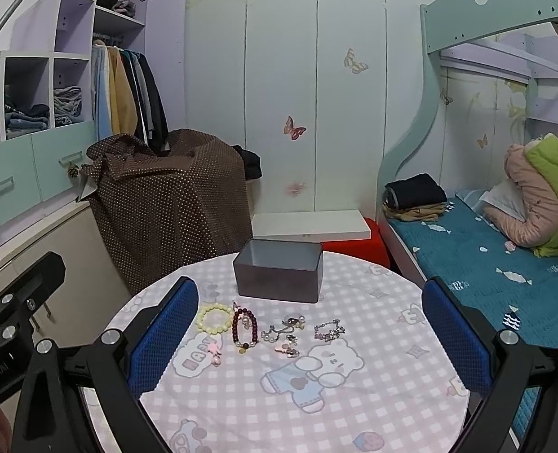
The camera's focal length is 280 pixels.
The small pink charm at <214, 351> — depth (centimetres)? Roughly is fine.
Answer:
36 cm
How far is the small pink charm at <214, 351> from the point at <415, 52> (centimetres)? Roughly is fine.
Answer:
167 cm
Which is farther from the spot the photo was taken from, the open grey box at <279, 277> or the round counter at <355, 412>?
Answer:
the open grey box
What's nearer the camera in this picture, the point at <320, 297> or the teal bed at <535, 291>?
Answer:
the point at <320, 297>
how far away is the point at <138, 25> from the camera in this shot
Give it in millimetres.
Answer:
1117 mm
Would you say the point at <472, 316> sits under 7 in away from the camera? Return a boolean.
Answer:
true
